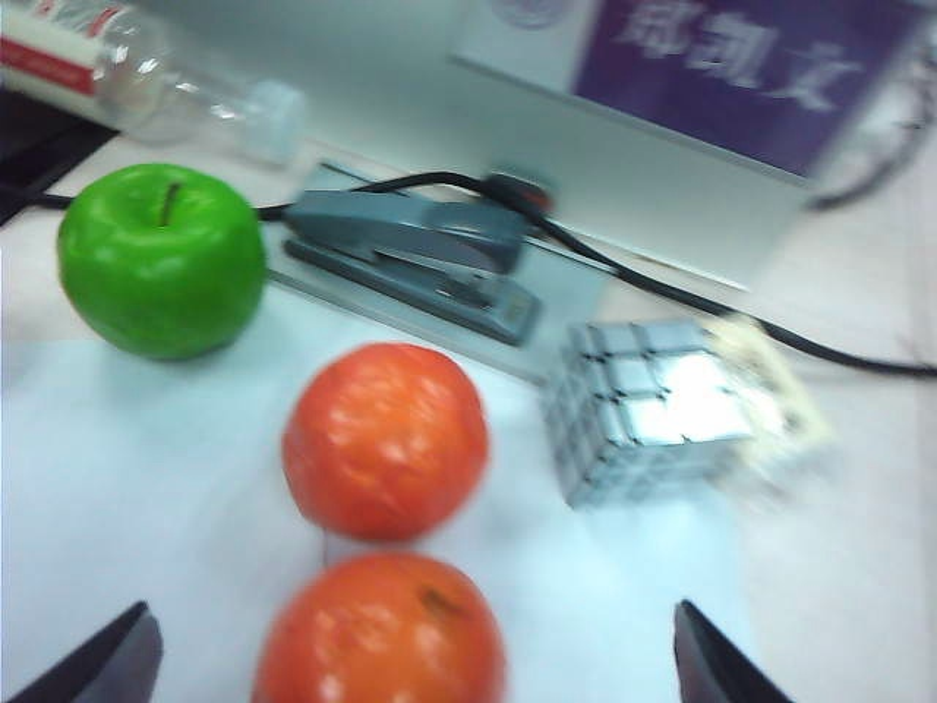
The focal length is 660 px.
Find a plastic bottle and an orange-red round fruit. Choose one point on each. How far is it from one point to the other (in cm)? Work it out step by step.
Plastic bottle: at (98, 59), depth ≈ 33.7 cm
Orange-red round fruit: at (385, 438), depth ≈ 21.6 cm
Difference across the image ≈ 23.9 cm
Depth difference = 33.7 - 21.6 = 12.1 cm
Distance = sqrt(difference across the image^2 + depth difference^2) = sqrt(23.9^2 + 12.1^2) = 26.8 cm
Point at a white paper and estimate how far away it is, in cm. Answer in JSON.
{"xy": [144, 486], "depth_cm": 26.8}
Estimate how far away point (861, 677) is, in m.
0.263
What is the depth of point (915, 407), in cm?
34.9
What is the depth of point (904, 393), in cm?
35.4
